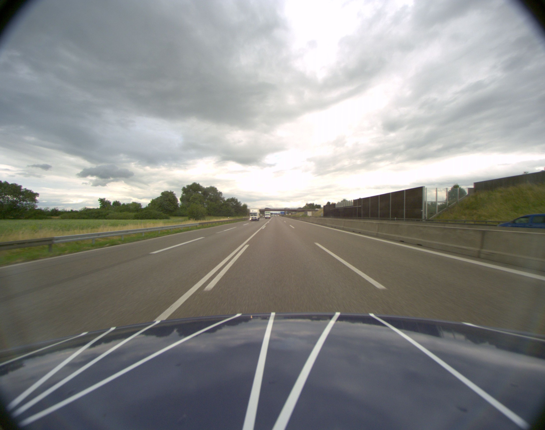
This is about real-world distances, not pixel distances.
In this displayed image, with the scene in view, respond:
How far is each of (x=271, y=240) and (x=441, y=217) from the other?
3719 cm

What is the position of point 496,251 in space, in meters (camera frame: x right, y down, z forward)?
(6.48, 1.01, 5.57)

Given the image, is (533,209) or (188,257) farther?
(533,209)

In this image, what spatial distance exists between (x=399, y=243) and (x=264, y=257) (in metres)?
7.05

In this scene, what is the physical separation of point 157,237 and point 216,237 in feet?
14.8

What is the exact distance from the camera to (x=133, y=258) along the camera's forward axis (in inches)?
312

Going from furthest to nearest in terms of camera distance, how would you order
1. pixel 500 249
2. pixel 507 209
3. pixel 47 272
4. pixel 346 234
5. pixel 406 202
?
pixel 406 202 > pixel 507 209 > pixel 346 234 > pixel 47 272 > pixel 500 249

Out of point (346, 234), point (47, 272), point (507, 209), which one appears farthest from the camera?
point (507, 209)

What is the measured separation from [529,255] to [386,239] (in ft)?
19.8

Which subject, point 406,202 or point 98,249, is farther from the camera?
point 406,202

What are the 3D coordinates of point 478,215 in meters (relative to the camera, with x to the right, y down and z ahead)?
(32.08, -0.19, 29.99)

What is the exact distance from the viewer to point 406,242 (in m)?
9.31

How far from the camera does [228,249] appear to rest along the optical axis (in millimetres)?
9405

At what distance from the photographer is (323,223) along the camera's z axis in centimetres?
2578

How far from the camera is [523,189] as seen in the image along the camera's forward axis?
28.1 meters

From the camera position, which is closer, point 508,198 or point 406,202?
point 508,198

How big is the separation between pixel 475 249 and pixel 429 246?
1.74 m

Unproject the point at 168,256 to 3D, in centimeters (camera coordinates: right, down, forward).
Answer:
(-451, 169, 822)

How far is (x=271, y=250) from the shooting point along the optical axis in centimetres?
893

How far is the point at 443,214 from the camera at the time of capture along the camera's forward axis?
3597 cm

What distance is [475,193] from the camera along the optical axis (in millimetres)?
36938

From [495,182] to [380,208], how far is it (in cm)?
2027

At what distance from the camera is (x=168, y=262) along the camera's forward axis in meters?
7.15
